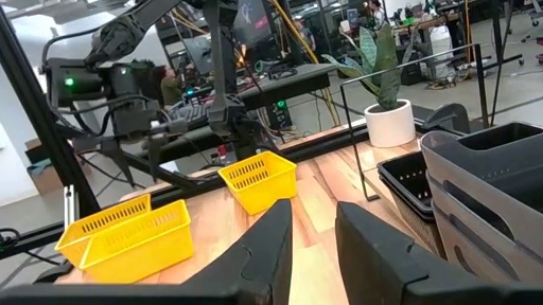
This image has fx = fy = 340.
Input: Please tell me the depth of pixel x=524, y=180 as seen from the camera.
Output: 24 centimetres.
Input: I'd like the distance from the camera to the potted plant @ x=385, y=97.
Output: 69 centimetres.
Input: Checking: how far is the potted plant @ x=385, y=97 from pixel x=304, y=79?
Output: 45 centimetres.
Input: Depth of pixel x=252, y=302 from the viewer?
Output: 5 centimetres.
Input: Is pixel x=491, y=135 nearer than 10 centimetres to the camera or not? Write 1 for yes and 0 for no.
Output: 0
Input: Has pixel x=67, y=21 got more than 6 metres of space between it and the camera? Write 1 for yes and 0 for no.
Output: 0
